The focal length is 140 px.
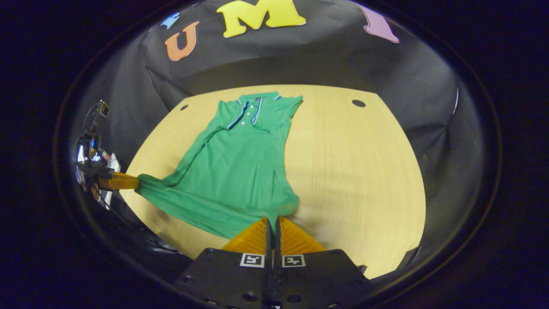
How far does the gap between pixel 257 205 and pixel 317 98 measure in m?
0.446

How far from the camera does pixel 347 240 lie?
0.582ft

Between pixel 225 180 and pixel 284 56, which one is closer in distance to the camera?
pixel 225 180

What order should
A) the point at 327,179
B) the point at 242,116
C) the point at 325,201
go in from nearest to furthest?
the point at 325,201, the point at 327,179, the point at 242,116

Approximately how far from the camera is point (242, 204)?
247 mm

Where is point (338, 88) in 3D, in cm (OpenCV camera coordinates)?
(27.8, -35.1, 48.3)

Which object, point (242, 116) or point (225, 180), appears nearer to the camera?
point (225, 180)

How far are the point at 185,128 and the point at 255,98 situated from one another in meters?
0.312

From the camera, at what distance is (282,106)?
0.418 meters

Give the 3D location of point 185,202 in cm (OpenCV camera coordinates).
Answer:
(-20.5, 11.4, 24.5)

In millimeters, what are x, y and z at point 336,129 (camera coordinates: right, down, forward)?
(164, -88, 336)

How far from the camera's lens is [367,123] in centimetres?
33.5

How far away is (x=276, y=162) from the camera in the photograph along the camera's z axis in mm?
295

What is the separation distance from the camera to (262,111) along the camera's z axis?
0.415 metres

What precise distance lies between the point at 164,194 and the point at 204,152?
17.6 centimetres

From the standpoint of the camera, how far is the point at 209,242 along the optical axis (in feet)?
0.660

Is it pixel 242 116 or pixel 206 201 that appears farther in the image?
pixel 242 116

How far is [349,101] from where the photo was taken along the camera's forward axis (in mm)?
416

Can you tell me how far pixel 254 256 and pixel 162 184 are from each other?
367mm

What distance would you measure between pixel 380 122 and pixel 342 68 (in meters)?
0.287

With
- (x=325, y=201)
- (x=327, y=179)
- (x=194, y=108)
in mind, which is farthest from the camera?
(x=194, y=108)

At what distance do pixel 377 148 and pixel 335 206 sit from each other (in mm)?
206

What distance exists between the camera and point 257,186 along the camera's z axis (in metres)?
0.268
